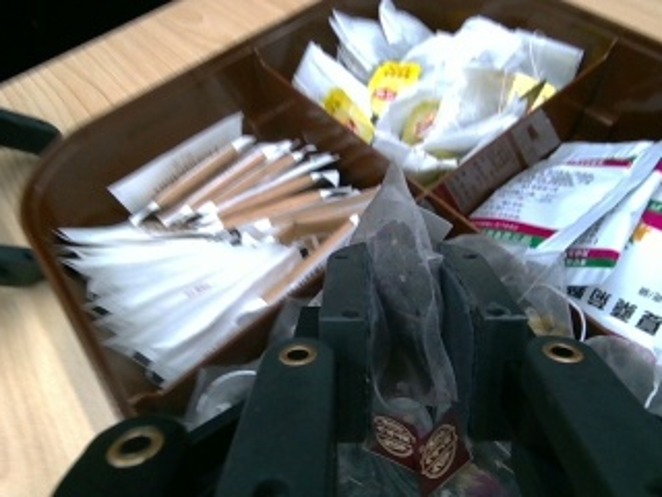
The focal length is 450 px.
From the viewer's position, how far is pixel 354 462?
0.104 metres

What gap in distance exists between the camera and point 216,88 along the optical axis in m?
0.227

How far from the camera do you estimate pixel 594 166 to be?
7.16 inches

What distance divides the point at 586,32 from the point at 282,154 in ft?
0.520

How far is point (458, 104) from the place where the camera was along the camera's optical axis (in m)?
0.203

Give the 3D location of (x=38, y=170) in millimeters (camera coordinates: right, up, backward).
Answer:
(-120, 32, -193)

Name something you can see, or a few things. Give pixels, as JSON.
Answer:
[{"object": "clear mesh tea bag", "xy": [396, 222]}]

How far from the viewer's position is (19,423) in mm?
201

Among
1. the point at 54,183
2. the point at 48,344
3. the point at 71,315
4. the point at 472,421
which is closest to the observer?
the point at 472,421

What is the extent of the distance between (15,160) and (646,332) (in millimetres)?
353

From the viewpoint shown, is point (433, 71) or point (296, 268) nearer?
point (296, 268)

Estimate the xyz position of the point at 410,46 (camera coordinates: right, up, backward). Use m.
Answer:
(0.044, 0.110, -0.241)

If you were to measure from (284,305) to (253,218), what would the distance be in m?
0.043

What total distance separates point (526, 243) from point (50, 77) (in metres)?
0.354

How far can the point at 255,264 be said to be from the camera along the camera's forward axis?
16.4 centimetres

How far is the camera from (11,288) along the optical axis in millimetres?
241

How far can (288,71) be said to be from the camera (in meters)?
0.241

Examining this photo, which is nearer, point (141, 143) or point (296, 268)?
point (296, 268)
